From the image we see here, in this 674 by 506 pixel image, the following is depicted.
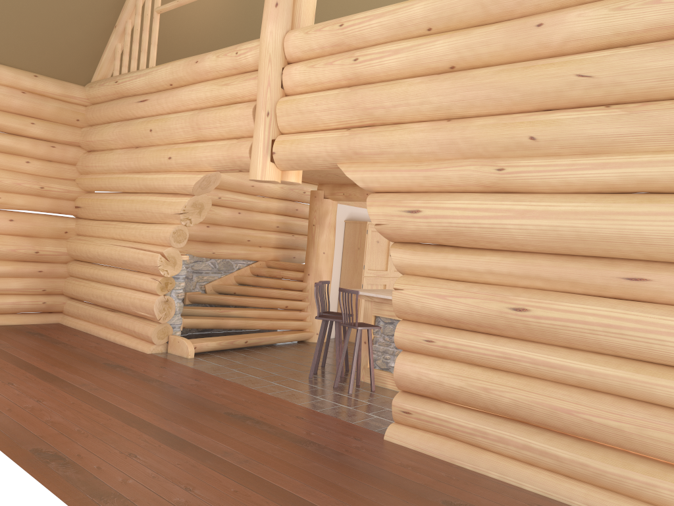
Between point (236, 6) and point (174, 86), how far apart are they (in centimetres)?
318

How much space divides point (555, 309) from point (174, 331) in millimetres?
6184

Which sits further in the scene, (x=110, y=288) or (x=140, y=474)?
(x=110, y=288)

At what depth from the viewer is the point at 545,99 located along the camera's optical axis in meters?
5.02

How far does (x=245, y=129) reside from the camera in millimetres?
7679

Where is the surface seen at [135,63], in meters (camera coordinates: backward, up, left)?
(-10.03, 3.25, 3.45)

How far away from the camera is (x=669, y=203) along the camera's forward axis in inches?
169

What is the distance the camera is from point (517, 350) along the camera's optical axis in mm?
5009

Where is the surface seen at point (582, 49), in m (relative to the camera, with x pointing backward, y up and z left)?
(-4.96, 1.72, -2.08)

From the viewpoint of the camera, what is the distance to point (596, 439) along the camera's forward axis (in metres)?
4.58

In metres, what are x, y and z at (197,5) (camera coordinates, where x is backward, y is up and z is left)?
(-10.86, 4.60, 2.60)

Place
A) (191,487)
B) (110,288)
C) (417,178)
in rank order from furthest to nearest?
(110,288)
(417,178)
(191,487)

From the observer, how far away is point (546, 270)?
4950 millimetres

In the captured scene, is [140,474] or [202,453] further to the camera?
[202,453]

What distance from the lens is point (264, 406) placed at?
6.52 m

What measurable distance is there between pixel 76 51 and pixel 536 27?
832 cm

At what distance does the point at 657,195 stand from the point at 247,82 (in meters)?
5.19

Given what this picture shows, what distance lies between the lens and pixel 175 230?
875cm

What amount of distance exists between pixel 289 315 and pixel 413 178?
5.74m

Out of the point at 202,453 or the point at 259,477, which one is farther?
the point at 202,453

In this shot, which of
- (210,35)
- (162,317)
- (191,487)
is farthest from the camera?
(210,35)

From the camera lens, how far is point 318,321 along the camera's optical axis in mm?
11222

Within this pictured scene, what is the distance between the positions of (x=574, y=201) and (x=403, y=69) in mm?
2369
